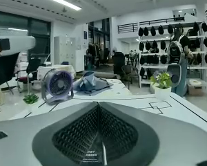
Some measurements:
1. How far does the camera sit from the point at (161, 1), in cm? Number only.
253.2
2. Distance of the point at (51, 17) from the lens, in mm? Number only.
3326
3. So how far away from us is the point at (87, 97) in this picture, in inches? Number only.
25.7
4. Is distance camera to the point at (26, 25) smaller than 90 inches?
no
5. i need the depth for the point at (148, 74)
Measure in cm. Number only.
279.6
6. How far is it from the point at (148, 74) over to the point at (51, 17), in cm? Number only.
409.8
